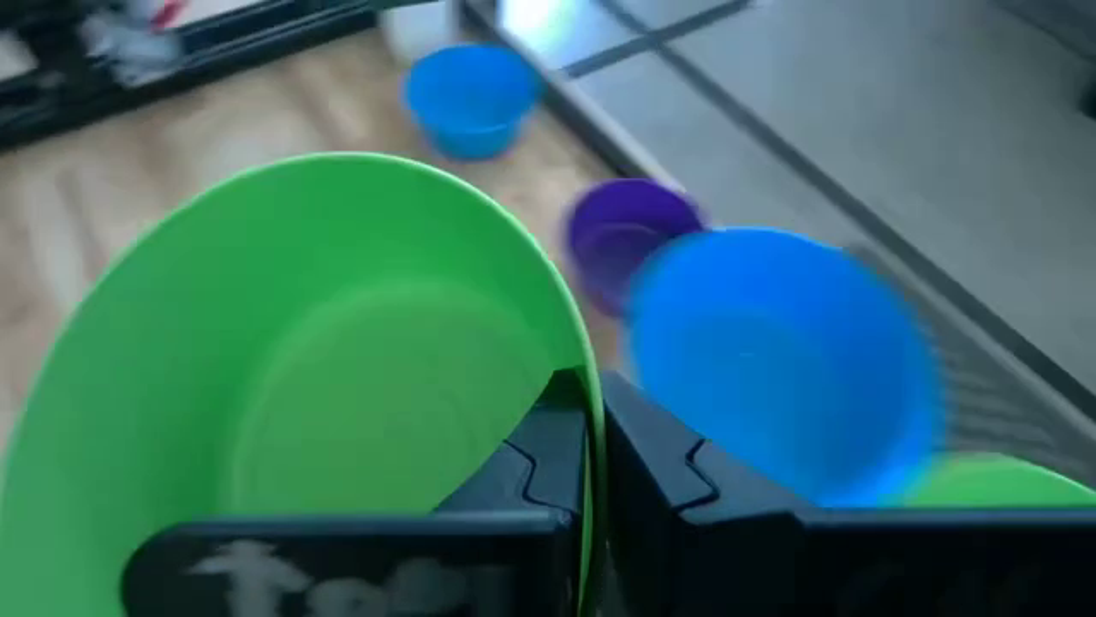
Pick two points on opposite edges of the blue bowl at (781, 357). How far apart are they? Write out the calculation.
Actual span: about 12.2 cm
Opposite edges: (651, 262), (932, 449)
Apparent span = sqrt((932 - 651)^2 + (449 - 262)^2) = 338 px
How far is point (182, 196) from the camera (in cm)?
48.4
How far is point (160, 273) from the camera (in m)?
0.121
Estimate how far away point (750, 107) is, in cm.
185.2
